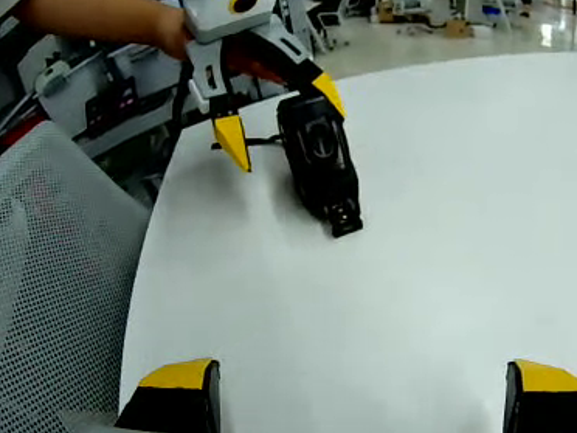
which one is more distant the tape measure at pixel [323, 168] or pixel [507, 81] Pixel [507, 81] is farther.
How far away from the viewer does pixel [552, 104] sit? Pixel [552, 104] sits about 33.5 cm away.
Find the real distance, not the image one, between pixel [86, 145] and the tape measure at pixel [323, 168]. It comes to 129.0 cm.
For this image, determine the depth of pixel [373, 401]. 14.3 cm or so.
